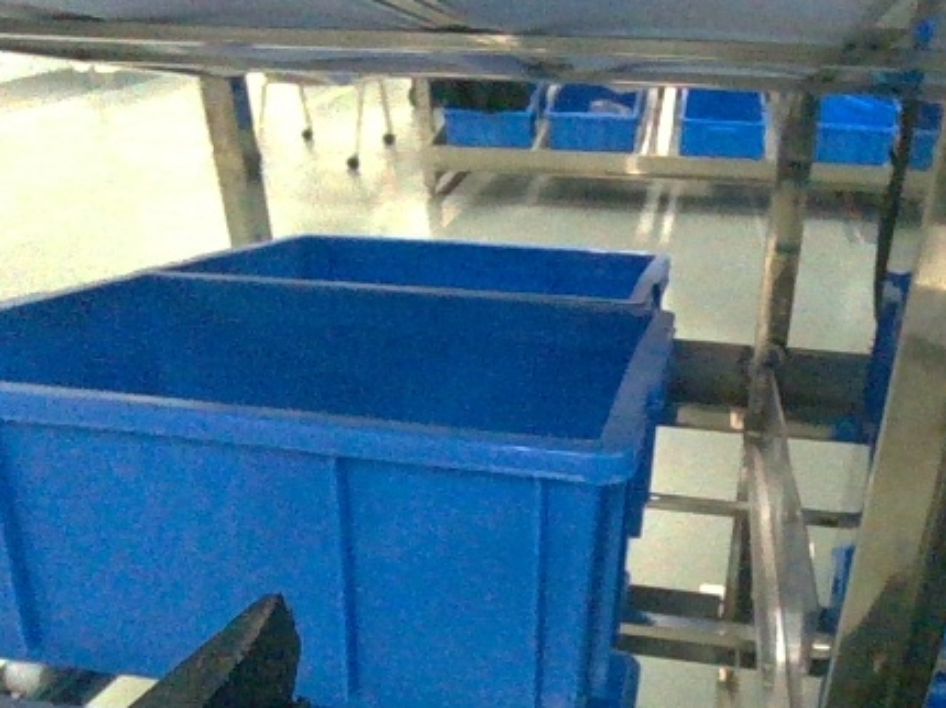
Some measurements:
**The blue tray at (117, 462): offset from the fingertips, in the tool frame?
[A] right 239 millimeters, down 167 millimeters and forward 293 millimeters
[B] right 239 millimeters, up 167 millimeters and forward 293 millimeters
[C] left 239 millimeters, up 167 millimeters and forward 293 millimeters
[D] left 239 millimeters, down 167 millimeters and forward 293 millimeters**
D

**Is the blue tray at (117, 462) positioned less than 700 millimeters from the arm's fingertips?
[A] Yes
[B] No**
A

